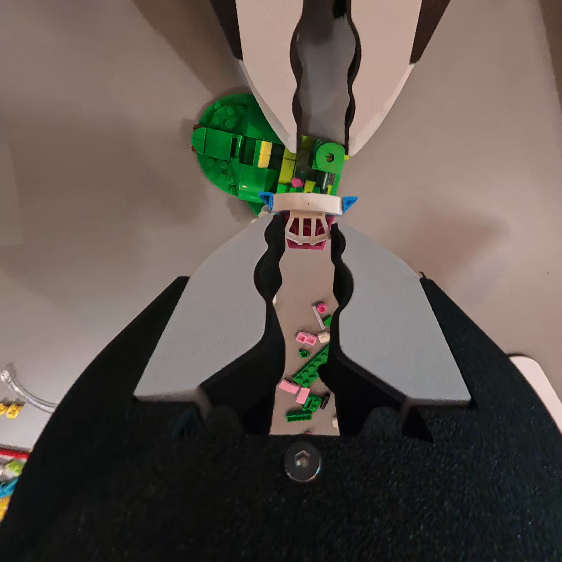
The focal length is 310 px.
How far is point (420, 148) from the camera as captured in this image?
19.4 cm

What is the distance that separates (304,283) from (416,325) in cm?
16.7

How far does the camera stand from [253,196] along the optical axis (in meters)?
0.20

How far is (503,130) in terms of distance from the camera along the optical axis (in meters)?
0.19

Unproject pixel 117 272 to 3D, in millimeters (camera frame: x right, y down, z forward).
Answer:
(-118, -9, 240)

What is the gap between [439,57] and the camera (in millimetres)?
169

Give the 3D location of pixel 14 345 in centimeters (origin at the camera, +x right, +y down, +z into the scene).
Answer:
(-20.7, 4.7, 27.0)

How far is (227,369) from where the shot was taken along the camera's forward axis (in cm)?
7.1

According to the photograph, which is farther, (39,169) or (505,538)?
(39,169)

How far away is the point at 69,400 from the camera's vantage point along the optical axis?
2.69 inches

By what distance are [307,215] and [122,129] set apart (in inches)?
5.58

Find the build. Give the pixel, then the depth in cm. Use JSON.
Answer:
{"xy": [256, 158], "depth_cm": 18.2}

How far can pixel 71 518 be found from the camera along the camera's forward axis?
0.05 meters

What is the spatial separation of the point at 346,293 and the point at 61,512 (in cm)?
7.3

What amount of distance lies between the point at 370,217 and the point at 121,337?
0.600ft

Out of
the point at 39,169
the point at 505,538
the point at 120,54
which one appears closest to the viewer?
the point at 505,538

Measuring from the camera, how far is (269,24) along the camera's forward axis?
11.3 centimetres

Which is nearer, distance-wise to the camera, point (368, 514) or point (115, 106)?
point (368, 514)
